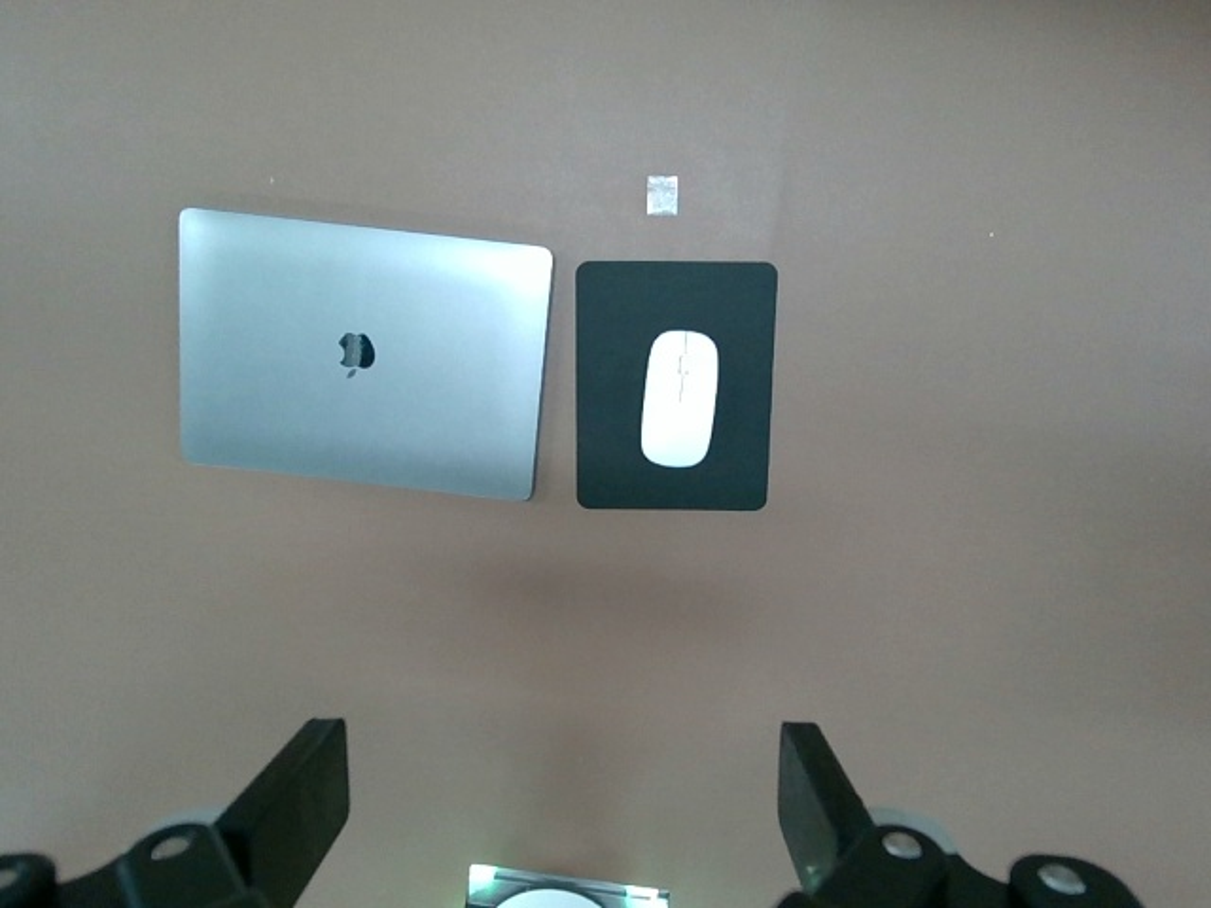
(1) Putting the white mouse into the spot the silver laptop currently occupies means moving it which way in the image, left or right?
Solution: left
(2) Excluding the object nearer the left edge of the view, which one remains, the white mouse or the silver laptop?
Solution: the white mouse
